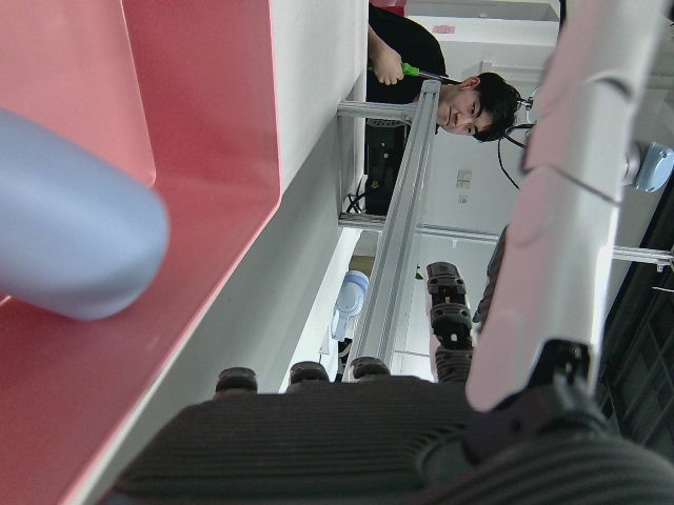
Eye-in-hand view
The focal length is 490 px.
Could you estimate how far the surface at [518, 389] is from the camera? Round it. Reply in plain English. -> Maybe 9 centimeters.
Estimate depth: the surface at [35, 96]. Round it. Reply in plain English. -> Roughly 30 centimeters.
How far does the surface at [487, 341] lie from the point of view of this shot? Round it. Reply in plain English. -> Somewhere near 10 centimeters.
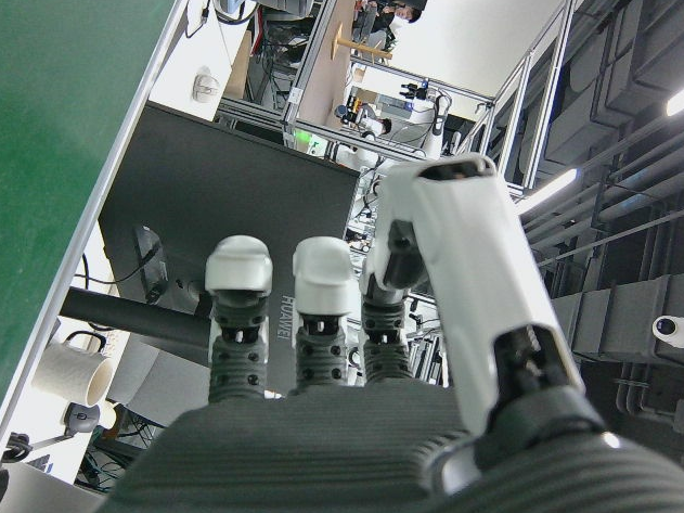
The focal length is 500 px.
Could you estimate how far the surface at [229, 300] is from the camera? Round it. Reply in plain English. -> Maybe 19 centimeters.
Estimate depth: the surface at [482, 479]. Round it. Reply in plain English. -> Roughly 8 centimeters.
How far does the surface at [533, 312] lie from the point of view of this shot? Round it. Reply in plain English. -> Somewhere near 9 centimeters.
